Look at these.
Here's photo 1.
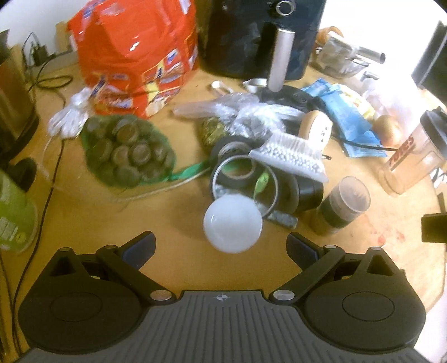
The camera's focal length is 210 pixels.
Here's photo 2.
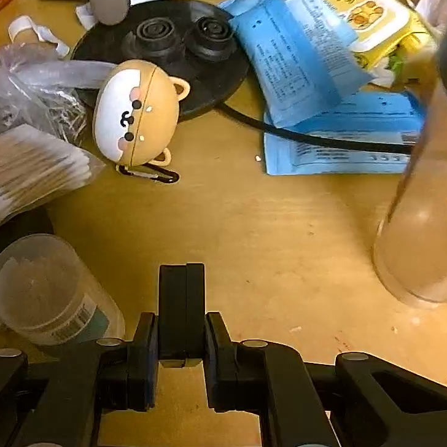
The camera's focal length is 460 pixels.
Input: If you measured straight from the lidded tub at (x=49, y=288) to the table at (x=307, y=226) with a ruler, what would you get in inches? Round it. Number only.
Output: 6
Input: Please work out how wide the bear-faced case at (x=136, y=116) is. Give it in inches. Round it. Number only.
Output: 2
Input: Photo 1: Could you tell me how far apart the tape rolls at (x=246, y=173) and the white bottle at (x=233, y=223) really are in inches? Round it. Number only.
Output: 4
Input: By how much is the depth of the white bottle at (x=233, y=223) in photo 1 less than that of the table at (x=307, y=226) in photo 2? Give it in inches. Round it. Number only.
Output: 4
